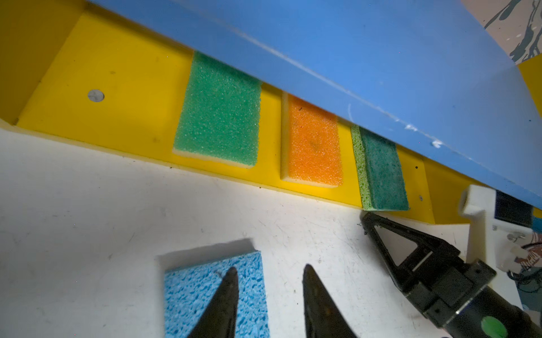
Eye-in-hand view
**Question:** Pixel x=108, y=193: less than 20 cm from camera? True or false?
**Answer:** true

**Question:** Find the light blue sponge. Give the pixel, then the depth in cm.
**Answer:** x=205, y=292, 14 cm

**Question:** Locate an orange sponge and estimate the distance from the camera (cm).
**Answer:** x=313, y=143, 21 cm

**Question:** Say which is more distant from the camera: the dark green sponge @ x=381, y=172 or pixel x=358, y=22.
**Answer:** dark green sponge @ x=381, y=172

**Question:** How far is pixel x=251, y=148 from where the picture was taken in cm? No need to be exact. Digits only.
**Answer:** 17

